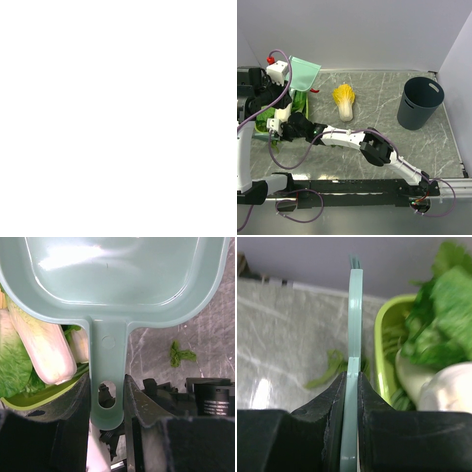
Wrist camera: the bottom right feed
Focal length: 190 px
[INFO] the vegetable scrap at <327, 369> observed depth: 280 millimeters.
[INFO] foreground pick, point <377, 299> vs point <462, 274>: Point <462, 274>.
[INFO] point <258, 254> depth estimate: 315 millimeters.
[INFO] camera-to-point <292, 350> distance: 285 millimeters.
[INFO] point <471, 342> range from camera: 167 millimeters.
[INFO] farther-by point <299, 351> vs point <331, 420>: 224 millimeters.
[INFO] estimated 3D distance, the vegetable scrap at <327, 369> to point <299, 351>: 50 millimeters.
